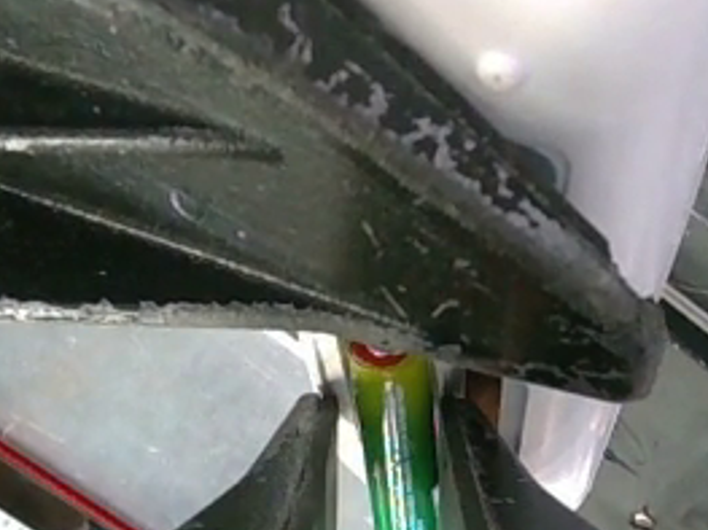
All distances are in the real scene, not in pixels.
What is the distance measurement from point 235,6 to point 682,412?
1.064ft

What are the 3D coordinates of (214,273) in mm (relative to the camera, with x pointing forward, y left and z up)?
(94, 12, -1)

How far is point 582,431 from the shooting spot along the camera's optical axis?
128 mm

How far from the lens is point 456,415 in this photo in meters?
0.127

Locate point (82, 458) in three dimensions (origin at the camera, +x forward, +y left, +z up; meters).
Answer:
(0.581, 0.148, -0.106)

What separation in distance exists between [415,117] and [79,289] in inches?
1.60

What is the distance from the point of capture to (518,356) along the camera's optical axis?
86 millimetres

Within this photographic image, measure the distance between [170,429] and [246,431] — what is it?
0.050 metres

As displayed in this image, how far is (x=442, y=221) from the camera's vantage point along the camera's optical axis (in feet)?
0.240

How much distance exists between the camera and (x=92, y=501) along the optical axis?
61.2 centimetres

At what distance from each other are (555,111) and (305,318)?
31 mm

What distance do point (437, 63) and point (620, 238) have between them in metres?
0.023

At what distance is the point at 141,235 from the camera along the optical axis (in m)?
0.097

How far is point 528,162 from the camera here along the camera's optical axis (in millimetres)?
75

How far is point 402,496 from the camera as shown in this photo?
13.6 cm

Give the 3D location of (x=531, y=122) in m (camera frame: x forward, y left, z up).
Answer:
(0.073, -0.012, 0.010)

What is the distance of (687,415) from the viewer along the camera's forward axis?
356mm

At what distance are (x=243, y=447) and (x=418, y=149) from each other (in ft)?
1.457
